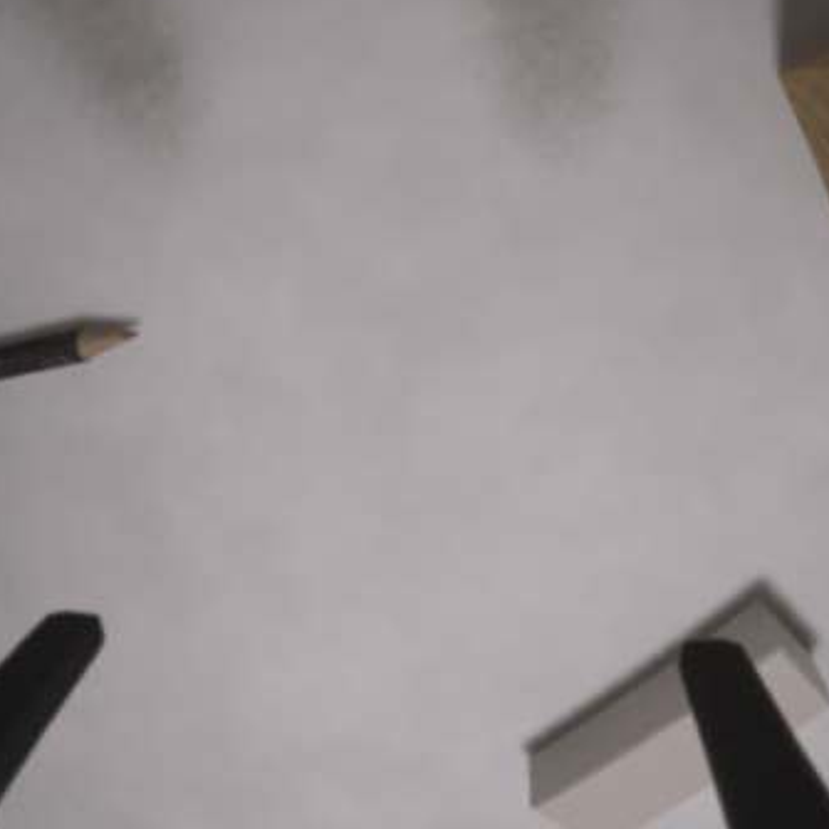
relative position of the surface at (x=112, y=16) wrt fingertips in gripper coords
A: 74 mm right; 89 mm up; 99 mm forward
B: 74 mm left; 89 mm down; 99 mm forward
C: 74 mm right; 89 mm down; 99 mm forward
D: 74 mm left; 89 mm up; 99 mm forward

D

Do I correct left or right to get aligned with the block at (x=659, y=741)?
A: right
B: left

A

how far should the hand go to the side and up or down to be in front of the surface at (x=491, y=124)
A: 12 mm right; 58 mm down
B: 12 mm right; 58 mm up

B

How far does the camera sit from the block at (x=659, y=741)?
A: 191 mm
B: 115 mm

A

Approach-axis distance from fingertips to the surface at (x=491, y=124), please.
A: 147 mm
B: 100 mm
C: 320 mm
D: 217 mm

B

Up-down offset from the TCP line to the block at (x=659, y=741), per the wrist camera?
A: 93 mm up
B: 93 mm down

B

